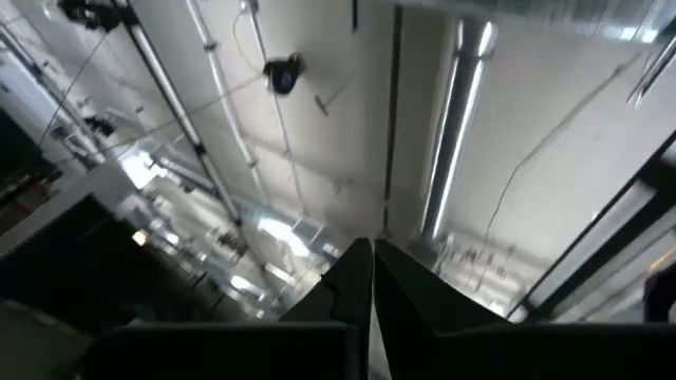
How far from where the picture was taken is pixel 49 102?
2.555 metres

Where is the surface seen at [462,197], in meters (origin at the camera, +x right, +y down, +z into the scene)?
(0.458, 0.016, 1.292)

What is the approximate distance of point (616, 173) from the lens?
92.0cm

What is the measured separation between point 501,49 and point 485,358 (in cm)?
99.0

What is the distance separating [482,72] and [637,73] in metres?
0.332

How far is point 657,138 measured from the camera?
0.809 m

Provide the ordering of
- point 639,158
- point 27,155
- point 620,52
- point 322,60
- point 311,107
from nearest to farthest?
point 620,52, point 639,158, point 322,60, point 311,107, point 27,155

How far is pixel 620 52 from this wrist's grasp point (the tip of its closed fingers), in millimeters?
935

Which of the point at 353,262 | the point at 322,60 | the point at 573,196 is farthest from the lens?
the point at 322,60

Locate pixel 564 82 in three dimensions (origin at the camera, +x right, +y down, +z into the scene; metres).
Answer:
(0.555, -0.275, 0.839)

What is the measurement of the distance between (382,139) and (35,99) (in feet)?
9.004

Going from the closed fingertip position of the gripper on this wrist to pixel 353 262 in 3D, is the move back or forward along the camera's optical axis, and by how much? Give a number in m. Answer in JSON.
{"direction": "back", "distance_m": 0.023}

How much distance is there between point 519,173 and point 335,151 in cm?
72.3

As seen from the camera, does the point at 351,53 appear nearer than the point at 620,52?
No

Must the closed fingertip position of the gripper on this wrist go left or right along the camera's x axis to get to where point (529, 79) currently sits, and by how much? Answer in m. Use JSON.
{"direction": "right", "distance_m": 0.479}

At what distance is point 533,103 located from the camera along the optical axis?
0.917 metres

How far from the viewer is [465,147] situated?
1130 millimetres

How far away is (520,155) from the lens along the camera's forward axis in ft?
3.431

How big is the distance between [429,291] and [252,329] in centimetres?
4.4

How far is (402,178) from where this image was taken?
139.1 centimetres

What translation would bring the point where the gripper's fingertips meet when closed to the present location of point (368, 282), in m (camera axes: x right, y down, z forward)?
(-0.004, 0.001, -0.034)

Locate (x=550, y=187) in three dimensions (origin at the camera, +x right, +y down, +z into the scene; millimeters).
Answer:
(657, -20, 1062)

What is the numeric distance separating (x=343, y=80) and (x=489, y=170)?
1.920 feet

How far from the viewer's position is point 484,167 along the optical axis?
1144 mm

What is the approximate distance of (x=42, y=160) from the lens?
8.746 feet

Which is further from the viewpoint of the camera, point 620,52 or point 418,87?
point 418,87
